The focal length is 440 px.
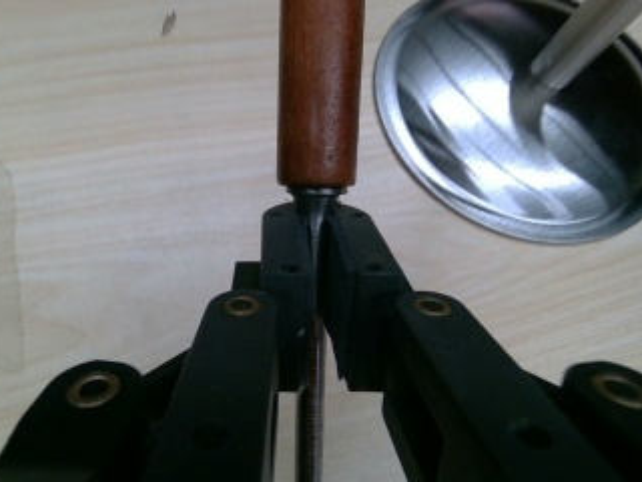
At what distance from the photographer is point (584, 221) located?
0.666 feet

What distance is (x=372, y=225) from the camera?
0.10m

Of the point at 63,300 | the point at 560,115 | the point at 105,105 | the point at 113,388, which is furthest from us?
the point at 560,115

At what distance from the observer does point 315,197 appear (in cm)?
9.9

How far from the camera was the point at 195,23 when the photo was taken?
0.21 metres

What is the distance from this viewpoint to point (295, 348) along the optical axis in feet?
0.27

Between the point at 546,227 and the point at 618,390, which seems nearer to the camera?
the point at 618,390

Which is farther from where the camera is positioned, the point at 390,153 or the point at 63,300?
the point at 390,153

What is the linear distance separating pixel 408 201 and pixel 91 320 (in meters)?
0.14

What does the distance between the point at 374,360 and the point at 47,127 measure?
18.2cm

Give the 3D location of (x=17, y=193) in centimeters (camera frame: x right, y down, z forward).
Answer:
(-12.9, -2.0, 17.3)

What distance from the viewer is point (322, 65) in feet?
0.30

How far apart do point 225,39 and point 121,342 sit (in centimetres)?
15.3

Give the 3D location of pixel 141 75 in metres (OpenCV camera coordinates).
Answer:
(-0.086, -0.079, 0.201)

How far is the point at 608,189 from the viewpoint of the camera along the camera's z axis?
209mm

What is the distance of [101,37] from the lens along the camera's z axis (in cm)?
20.5

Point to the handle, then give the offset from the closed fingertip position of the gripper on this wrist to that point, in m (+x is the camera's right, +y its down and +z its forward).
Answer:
(319,95), offset (0.000, -0.038, -0.021)

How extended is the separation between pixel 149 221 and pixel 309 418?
117 millimetres
